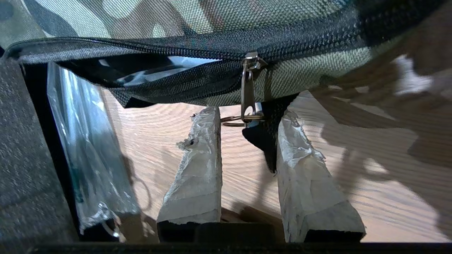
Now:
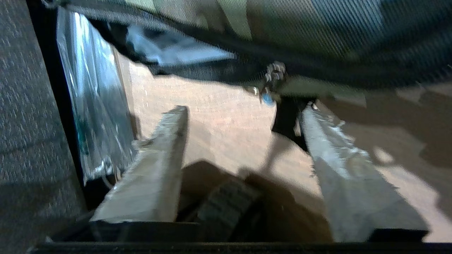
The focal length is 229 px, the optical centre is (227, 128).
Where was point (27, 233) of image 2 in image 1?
out of view
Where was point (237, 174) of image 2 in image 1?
[232, 208]
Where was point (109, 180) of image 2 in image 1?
[108, 225]
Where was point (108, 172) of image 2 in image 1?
[106, 218]
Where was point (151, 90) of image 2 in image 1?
[140, 131]
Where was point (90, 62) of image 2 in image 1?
[80, 111]
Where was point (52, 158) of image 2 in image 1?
[46, 210]
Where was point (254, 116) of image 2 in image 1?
[239, 150]
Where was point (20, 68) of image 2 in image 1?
[13, 124]
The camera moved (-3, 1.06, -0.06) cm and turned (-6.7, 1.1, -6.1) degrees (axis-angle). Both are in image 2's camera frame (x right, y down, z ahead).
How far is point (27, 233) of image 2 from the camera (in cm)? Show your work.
Same point in image 1: out of view, so can't triangulate
Estimated depth: about 54.8 cm
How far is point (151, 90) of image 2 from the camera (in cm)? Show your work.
Same point in image 1: (140, 131)
Lens distortion: small
Corrected for the turn = (140, 131) rotated by (6.7, -1.1, 6.1) degrees = (136, 94)
Shift in x = 136 - 151 = -15 px
Pixels from centre = 136 - 227 = -91 px
Depth = (focal length * move right - pixels from centre * move ahead) / shift = (229 * (-3) - (-91) * (-0.06)) / (-15) = (-687 - 5.46) / (-15) = -692.46 / (-15) = 46.2 cm
